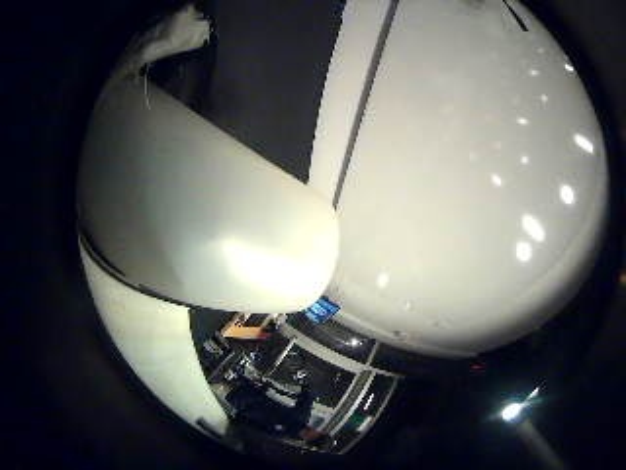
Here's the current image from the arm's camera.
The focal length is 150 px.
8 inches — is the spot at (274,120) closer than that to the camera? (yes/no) No.
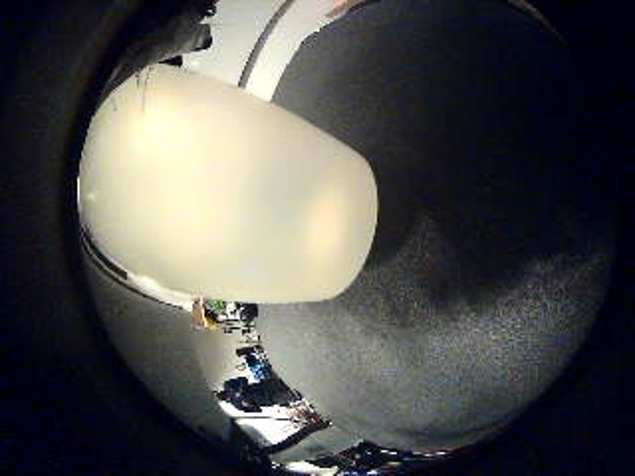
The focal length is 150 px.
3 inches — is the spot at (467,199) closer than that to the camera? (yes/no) Yes.
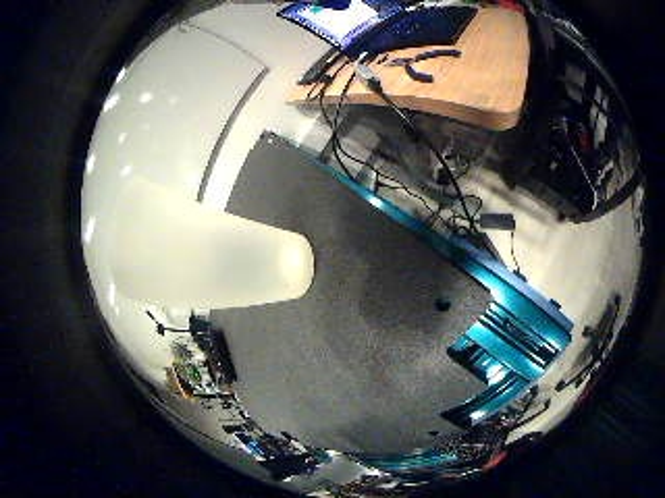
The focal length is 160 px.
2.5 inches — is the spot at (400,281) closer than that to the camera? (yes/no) No.
